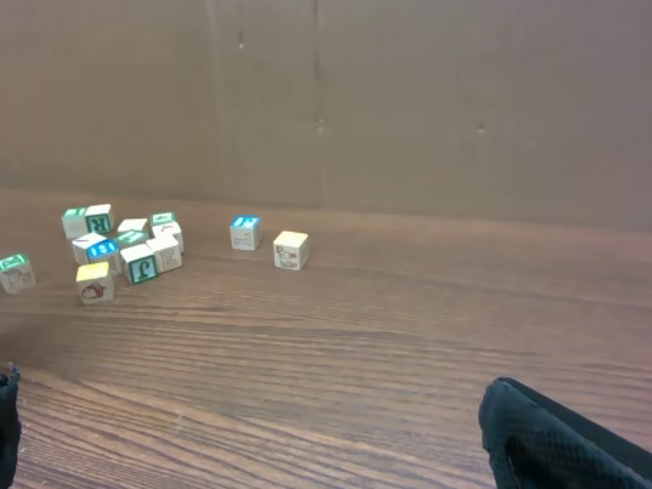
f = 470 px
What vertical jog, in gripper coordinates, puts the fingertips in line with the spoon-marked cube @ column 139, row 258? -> 161 millimeters down
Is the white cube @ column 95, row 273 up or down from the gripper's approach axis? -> down
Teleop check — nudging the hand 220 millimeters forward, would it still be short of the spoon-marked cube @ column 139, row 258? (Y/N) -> Y
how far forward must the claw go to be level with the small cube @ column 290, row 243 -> 370 millimeters
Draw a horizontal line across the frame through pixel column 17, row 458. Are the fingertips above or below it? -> above
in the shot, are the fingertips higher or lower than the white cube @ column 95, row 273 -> lower
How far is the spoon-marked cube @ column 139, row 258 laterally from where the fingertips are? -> 131 millimeters to the left
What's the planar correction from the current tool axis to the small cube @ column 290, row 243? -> 30 millimeters to the right; 146 millimeters down
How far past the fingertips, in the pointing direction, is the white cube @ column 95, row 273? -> 333 millimeters
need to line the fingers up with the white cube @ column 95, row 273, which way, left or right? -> left
